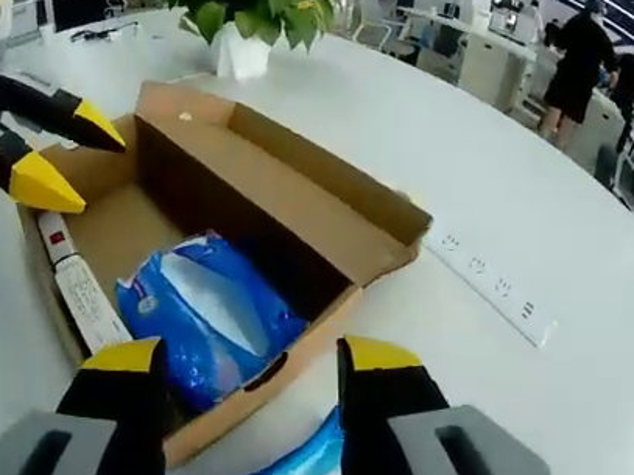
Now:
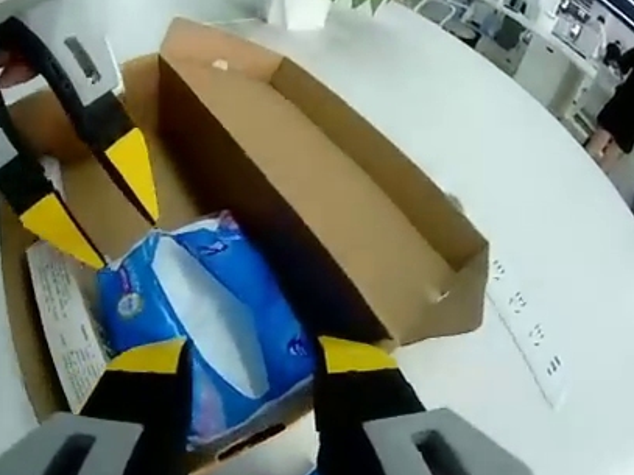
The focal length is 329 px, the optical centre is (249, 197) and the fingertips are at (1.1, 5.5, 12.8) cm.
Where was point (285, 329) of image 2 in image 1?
[274, 305]
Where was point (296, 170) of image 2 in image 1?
[264, 188]
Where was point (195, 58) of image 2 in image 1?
[165, 113]
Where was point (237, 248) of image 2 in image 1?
[226, 250]
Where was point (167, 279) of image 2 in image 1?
[175, 281]
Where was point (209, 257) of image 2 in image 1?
[207, 258]
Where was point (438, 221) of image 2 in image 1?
[390, 212]
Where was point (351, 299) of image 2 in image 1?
[319, 266]
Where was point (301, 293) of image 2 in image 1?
[282, 277]
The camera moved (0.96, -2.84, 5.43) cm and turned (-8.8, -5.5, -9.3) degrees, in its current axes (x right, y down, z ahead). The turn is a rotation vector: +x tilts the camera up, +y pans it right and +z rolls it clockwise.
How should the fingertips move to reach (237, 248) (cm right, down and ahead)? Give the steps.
In image 1: (226, 250)
Lens distortion: small
Corrected for the turn = (226, 250) rotated by (8.8, 5.5, 9.3) degrees = (254, 197)
Parallax in y = 197 - 248 = -51 px
Pixels from centre = 197 - 197 = 0 px
Depth = (focal length · move down - pixels from centre · move ahead) / parallax = (329 · (-2.84) - 0 · 5.43) / (-51) = (-934.36 - 0) / (-51) = -934.36 / (-51) = 18.3 cm
Right of the camera = (x - centre x) · depth / focal length = (237 - 249) · 18.3 / 329 = -0.7 cm
Down from the camera = (y - centre y) · depth / focal length = (248 - 197) · 18.3 / 329 = 2.8 cm
From the fingertips = (right, down, depth) - fingertips = (-0.7, 2.8, 18.3) - (1.1, 5.5, 12.8) = (-1.8, -2.7, 5.5) cm
Would closing now pinch that exact spot? no
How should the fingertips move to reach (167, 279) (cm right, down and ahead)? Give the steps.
In image 1: (175, 281)
Lens distortion: small
Corrected for the turn = (175, 281) rotated by (8.8, 5.5, 9.3) degrees = (201, 218)
Parallax in y = 218 - 279 = -61 px
Pixels from centre = 218 - 197 = 21 px
Depth = (focal length · move down - pixels from centre · move ahead) / parallax = (329 · (-2.84) - 21 · 5.43) / (-61) = (-934.36 - 114.03) / (-61) = -1048.39 / (-61) = 17.2 cm
Right of the camera ≈ -4.5 cm
Down from the camera ≈ 4.5 cm
From the fingertips = (right, down, depth) - fingertips = (-4.5, 4.5, 17.2) - (1.1, 5.5, 12.8) = (-5.6, -1.0, 4.4) cm
Would closing now pinch that exact spot? no
